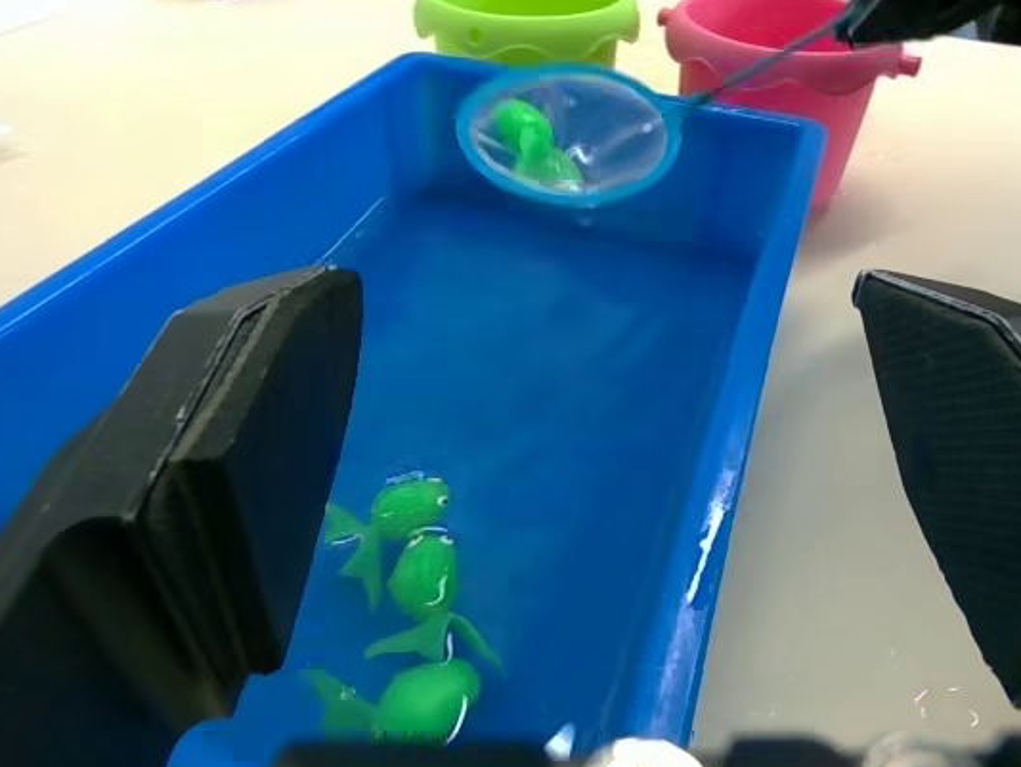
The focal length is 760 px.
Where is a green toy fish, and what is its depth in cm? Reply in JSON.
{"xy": [413, 500], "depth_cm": 22.1}
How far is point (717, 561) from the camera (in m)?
0.153
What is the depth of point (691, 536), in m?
0.157
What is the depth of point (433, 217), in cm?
36.5
